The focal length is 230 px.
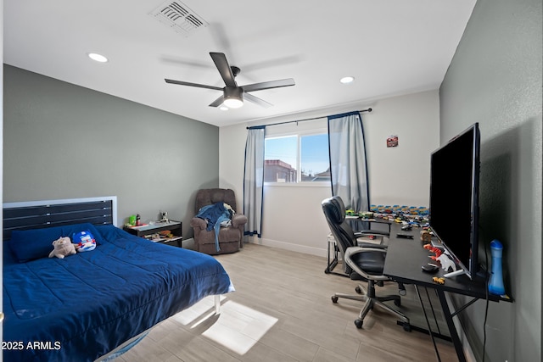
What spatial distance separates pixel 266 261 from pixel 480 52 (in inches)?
128

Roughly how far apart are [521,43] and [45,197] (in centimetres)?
412

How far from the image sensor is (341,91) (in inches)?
121

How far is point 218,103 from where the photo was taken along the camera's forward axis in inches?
103

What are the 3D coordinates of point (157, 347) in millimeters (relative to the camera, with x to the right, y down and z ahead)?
(-883, 1286, 1772)

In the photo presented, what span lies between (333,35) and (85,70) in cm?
261

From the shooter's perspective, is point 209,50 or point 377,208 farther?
point 377,208

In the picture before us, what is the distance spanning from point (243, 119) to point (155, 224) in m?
2.43

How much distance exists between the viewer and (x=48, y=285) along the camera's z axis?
65.4 inches

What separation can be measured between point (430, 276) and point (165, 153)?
13.0ft

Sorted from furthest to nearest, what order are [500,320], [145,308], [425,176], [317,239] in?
[317,239] → [425,176] → [145,308] → [500,320]

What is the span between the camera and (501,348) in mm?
1169

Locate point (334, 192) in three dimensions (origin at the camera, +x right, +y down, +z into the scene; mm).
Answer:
(996, 174, 3609)

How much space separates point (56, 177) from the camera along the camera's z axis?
8.93 feet

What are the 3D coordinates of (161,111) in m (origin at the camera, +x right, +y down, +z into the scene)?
(-1.87, -1.18, 3.89)

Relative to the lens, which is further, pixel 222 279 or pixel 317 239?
pixel 317 239

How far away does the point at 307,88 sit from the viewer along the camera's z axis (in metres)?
2.98

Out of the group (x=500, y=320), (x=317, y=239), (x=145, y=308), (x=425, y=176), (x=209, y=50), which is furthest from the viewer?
(x=317, y=239)

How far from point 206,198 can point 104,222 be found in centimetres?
168

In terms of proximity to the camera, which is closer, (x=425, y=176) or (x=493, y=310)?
(x=493, y=310)

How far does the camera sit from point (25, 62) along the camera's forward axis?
7.60 ft

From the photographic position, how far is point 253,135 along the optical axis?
4.48 m

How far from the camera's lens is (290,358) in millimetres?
1684
